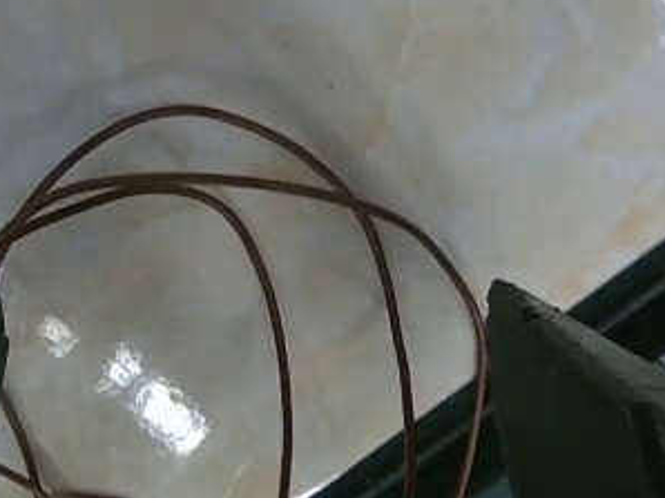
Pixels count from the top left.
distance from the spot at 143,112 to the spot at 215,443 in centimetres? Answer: 6.9 cm
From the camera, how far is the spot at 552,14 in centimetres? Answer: 14.7 cm
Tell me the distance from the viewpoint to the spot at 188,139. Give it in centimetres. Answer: 14.9 cm
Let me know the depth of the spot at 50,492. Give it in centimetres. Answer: 17.6 cm
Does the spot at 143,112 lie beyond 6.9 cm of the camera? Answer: yes
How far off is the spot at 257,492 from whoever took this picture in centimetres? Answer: 18.1 cm
